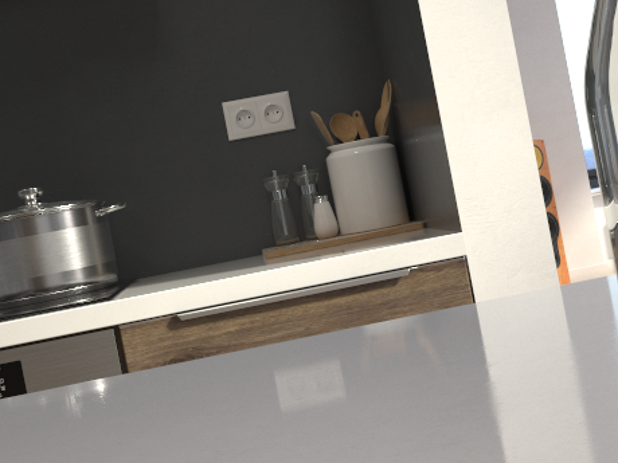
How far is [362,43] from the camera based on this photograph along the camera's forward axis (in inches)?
103

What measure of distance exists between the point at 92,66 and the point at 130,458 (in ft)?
6.68

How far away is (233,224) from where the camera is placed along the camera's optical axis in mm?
2600

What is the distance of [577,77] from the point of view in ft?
28.0

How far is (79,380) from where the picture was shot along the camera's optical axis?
6.54ft

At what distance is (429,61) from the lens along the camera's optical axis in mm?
2022

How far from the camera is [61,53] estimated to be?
257cm

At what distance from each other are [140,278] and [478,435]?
83.1 inches

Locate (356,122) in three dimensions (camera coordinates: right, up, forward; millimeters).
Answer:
(104, 238, 2591)

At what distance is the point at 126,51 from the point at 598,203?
243 inches

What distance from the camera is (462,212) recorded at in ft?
6.65

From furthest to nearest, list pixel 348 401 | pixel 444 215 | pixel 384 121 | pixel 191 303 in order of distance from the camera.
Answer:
pixel 384 121 > pixel 444 215 > pixel 191 303 > pixel 348 401

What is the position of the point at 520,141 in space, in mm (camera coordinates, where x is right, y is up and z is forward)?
(363, 155, 2030)

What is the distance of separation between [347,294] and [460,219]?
0.23m

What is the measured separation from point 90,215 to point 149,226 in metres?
0.26

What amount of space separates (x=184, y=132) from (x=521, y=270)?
35.0 inches

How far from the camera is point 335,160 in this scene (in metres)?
2.48

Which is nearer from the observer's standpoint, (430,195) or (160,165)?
(430,195)

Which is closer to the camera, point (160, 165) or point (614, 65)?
point (614, 65)

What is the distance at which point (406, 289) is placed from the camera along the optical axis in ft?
6.63

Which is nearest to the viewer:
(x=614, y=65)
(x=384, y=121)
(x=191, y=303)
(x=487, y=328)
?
(x=614, y=65)

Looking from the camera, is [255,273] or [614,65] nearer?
[614,65]

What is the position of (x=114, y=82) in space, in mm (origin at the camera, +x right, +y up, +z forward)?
(-418, 322, 2577)
